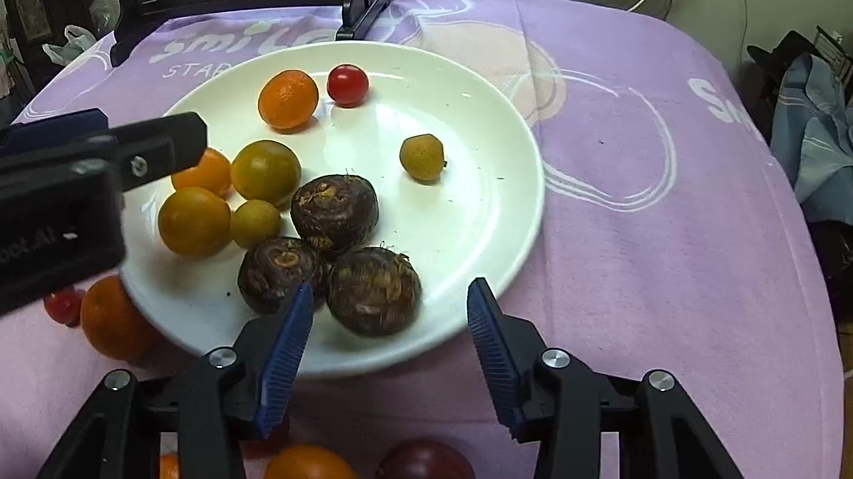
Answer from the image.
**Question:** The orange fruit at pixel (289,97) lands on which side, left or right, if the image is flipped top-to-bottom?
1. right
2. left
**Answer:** 2. left

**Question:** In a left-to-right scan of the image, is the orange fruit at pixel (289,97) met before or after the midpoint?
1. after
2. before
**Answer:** 2. before

